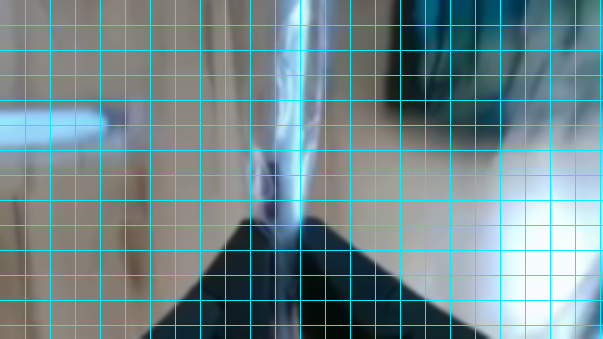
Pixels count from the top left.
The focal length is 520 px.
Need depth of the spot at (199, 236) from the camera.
21.4 cm

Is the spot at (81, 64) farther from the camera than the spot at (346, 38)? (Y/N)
N

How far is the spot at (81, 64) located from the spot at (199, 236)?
8.5 cm

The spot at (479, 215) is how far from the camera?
29.6 cm

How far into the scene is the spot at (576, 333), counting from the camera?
32.3 cm

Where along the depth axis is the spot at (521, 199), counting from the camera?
31.4 cm

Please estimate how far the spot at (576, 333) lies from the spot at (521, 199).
8.5 cm

